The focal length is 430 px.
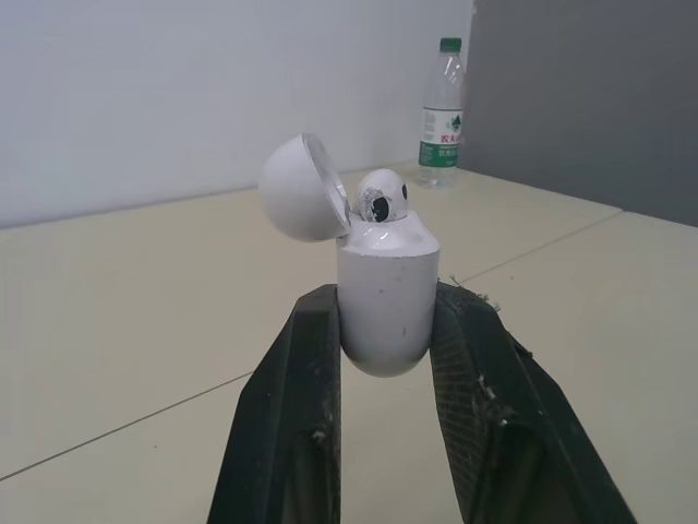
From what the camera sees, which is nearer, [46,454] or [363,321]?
[363,321]

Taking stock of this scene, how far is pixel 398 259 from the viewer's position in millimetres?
77

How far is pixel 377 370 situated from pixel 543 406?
1.27 inches

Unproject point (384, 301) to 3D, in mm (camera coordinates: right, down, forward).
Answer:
(6, 7, 80)

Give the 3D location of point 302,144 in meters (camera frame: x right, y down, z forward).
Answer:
(-0.008, -0.021, 0.077)

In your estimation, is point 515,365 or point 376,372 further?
point 376,372

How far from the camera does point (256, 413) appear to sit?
6.3 centimetres

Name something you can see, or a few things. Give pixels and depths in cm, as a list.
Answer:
- case (384,296): 7.9 cm

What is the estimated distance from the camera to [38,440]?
228mm

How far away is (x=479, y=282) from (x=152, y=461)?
0.995ft

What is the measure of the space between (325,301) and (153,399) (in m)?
0.22

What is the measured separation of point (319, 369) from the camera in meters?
0.07

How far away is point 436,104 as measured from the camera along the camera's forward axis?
2.203 ft

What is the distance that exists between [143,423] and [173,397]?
23 millimetres

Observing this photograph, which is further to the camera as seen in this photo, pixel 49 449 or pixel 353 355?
pixel 49 449

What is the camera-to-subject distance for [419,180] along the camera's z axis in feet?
2.38

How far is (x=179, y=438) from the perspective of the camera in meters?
0.23

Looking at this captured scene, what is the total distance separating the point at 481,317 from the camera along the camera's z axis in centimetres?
7.6
